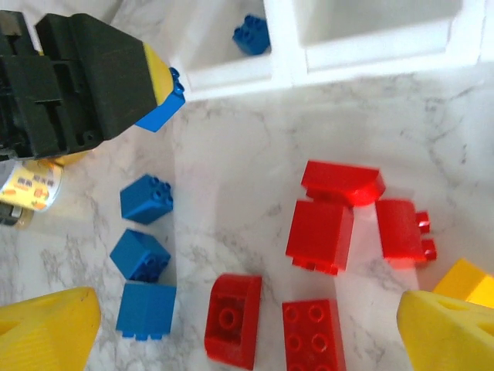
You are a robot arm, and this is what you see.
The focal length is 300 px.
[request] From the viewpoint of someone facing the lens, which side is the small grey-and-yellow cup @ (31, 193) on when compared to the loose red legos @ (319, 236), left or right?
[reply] Right
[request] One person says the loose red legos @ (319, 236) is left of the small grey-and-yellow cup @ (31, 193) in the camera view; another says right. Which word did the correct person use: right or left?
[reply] Right
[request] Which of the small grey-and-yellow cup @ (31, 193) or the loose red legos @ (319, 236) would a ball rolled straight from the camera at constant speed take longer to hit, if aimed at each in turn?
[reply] The small grey-and-yellow cup
